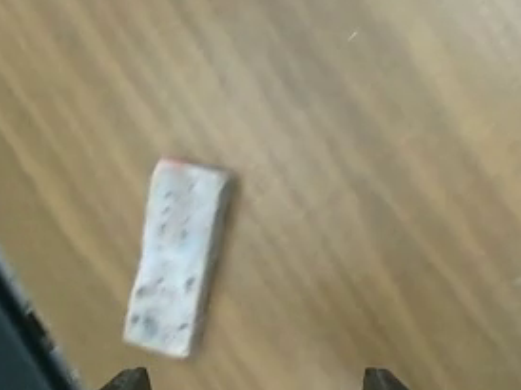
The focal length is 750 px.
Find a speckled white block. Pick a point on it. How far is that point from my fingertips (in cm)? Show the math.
Where the fingertips would meet: at (253, 388), depth ≈ 14.9 cm
Speckled white block: at (189, 195), depth ≈ 20.8 cm
Ahead = object depth - fingertip depth = 20.8 - 14.9 = 5.9 cm
Right of the fingertips ≈ -2.0 cm
Down from the fingertips ≈ -4.6 cm
Straight-line distance = √(ahead² + right² + down²) = √(5.9² + (-2.0)² + (-4.6)²) = 7.7 cm
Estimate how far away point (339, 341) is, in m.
0.213
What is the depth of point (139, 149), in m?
0.219
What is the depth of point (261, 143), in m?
0.210
